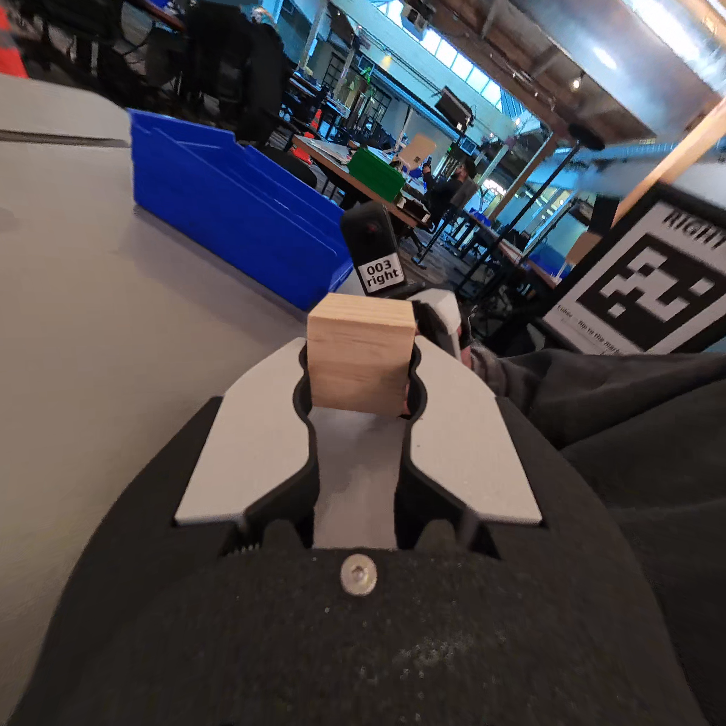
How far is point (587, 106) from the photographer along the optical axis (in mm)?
4739

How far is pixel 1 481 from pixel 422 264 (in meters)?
4.301

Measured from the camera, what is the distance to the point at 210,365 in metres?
0.287

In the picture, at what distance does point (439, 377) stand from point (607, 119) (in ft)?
22.448

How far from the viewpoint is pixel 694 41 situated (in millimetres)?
2358

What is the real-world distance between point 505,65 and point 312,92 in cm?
319.8

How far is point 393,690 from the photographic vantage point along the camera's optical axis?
38mm

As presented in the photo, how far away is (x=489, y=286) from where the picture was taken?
3870 millimetres

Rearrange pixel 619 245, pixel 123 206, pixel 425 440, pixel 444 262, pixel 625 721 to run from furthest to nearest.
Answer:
pixel 444 262 → pixel 619 245 → pixel 123 206 → pixel 425 440 → pixel 625 721

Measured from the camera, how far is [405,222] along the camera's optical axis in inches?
63.71

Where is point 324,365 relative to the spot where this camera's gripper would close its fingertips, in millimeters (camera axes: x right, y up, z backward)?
(-13, -11, 28)

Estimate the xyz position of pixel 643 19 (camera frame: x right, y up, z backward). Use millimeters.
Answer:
(2216, 2721, -2410)

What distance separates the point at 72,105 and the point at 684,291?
106.1cm

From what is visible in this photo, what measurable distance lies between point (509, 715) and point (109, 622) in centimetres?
5.8

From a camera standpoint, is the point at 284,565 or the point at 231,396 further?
the point at 231,396

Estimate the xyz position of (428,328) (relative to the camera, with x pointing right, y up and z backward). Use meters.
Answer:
(0.050, 0.026, -0.232)

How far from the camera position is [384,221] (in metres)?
0.273

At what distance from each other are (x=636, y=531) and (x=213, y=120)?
14.752 ft

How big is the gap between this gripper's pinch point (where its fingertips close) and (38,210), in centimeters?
39.6

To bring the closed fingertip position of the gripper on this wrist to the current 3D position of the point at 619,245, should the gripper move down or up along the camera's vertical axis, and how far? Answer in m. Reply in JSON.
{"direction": "up", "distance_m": 0.208}

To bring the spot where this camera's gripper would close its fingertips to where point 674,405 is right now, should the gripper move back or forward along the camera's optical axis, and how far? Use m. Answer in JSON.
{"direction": "forward", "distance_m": 0.160}

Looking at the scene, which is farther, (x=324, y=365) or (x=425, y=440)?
(x=324, y=365)

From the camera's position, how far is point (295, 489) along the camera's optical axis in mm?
68

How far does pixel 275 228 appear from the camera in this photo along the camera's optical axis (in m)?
0.372

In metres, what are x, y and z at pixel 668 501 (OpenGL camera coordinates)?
(0.259, -0.117, -0.258)

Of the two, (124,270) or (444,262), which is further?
(444,262)

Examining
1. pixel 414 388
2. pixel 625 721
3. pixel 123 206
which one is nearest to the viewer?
pixel 625 721
